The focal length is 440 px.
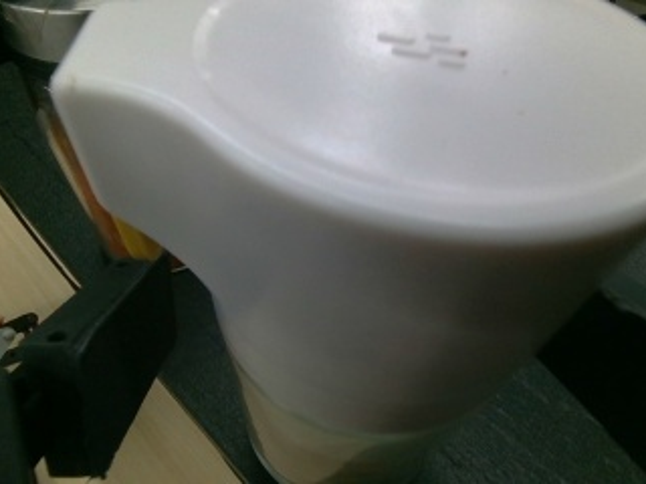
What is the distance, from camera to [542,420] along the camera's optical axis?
161 mm

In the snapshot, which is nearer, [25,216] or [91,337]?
[91,337]

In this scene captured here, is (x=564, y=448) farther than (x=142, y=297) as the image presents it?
Yes

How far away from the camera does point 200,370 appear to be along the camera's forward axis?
0.540 feet

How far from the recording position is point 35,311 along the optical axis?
0.40 meters

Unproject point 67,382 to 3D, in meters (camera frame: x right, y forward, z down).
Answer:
(-0.038, 0.064, 0.021)

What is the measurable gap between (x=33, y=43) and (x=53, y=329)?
0.09m

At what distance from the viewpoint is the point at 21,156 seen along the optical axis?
233 mm

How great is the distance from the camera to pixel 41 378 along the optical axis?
64mm

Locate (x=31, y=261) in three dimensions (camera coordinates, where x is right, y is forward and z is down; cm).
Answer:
(-29.9, 43.9, 2.0)

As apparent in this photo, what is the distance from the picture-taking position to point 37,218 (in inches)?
8.13

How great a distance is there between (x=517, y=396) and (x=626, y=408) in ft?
0.34

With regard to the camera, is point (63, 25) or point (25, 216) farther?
point (25, 216)

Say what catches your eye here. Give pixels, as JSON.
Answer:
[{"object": "white lid", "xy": [449, 152]}]

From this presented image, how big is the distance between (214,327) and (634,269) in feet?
0.63

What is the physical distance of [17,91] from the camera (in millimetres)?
270

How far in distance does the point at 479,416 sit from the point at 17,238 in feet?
1.60

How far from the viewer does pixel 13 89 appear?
0.890ft
